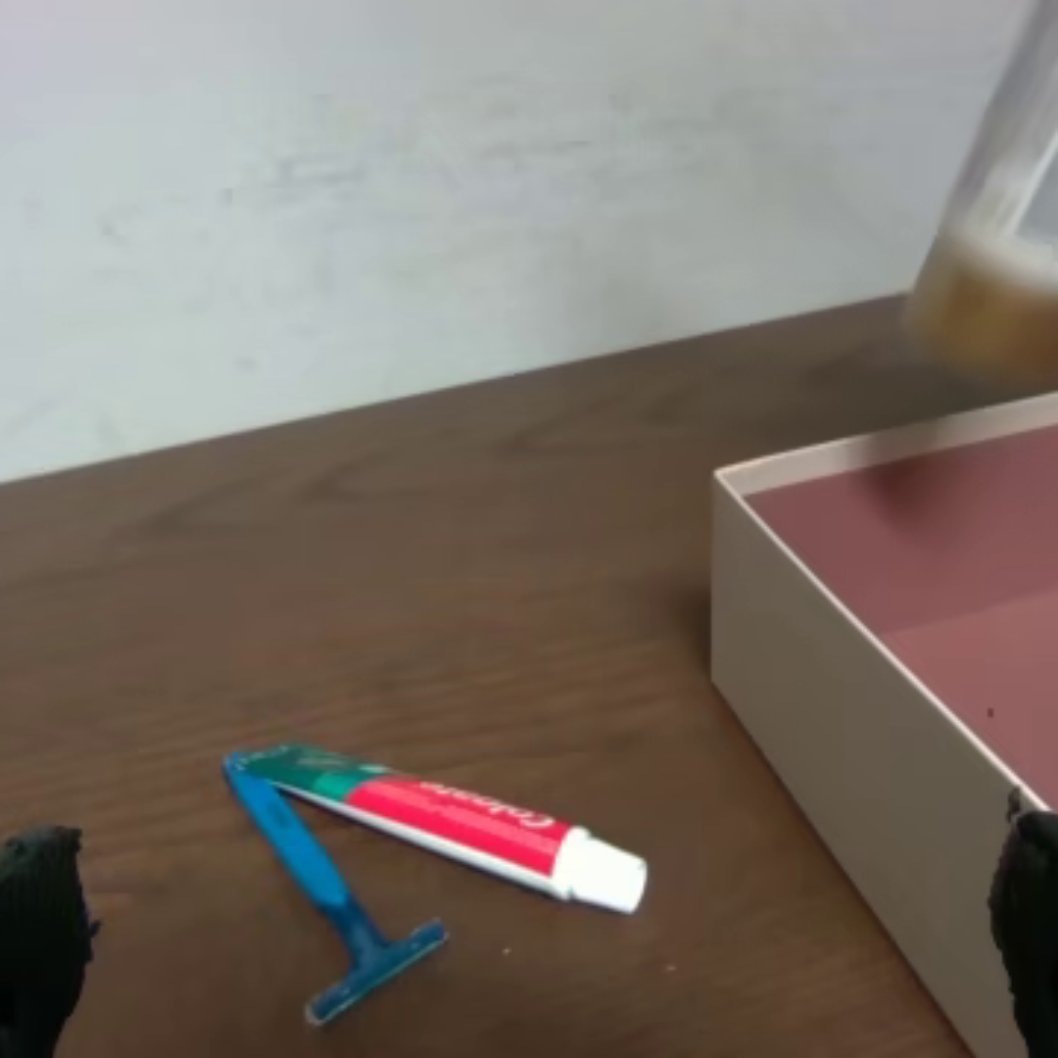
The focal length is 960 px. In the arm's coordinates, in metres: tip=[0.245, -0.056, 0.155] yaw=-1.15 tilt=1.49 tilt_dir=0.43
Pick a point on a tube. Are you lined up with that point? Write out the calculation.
Tube: pixel (492, 836)
Where the gripper would land, going straight down: below the image
Error right in the image ≈ -0.021 m
Error up in the image ≈ 0.137 m
Image right, in the arm's axes = (cos(yaw), sin(yaw)) = (cos(-1.15), sin(-1.15)) = (0.408, -0.913)
Image up, in the arm's axes = (-sin(yaw), cos(yaw)) = (0.913, 0.408)
Move = error right · image right + error up · image up = -0.021 · (0.408, -0.913) + 0.137 · (0.913, 0.408) = (0.117, 0.075) m
New position = tip + move = (0.245, -0.056) + (0.117, 0.075) = (0.362, 0.019) m
Distance to move = √(0.117² + 0.075²) = 0.139 m
Lined up (within 0.02 m)? 0.139 ≥ 0.02, so no
